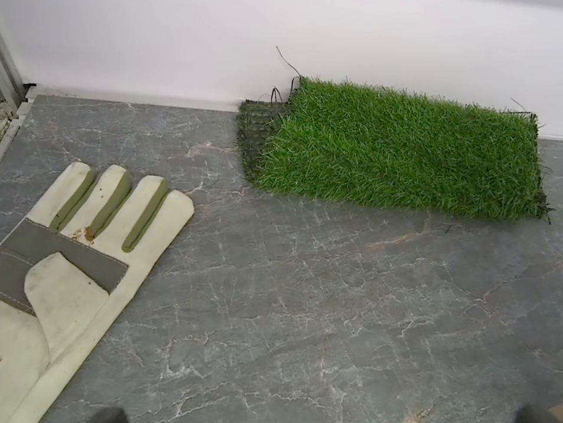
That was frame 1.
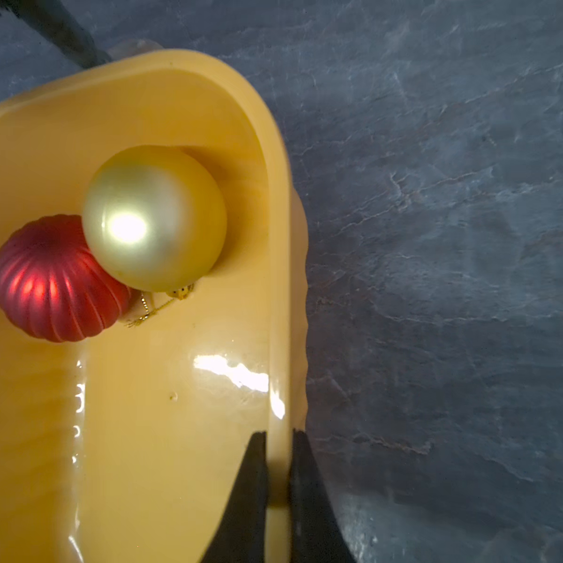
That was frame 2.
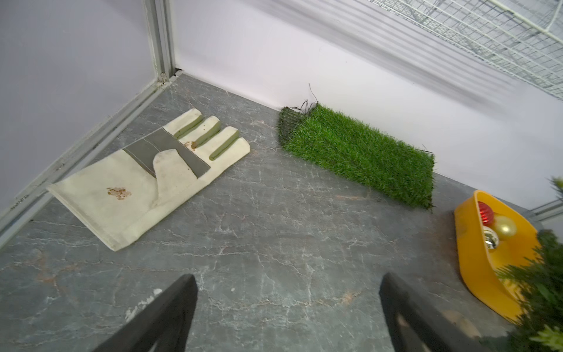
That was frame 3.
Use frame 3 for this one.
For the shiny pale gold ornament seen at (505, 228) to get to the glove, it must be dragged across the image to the left.
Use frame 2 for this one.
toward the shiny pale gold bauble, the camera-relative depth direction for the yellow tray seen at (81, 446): closer
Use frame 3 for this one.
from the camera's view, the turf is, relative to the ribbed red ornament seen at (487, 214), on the left.
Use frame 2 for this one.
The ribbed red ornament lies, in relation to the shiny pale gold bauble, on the left side of it in the image.
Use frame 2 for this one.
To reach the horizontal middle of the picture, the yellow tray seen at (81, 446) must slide right.
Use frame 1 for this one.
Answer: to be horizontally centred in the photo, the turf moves left.
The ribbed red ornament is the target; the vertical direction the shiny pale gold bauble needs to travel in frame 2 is down.
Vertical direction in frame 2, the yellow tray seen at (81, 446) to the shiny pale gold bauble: up.
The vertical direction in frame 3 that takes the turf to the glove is down.
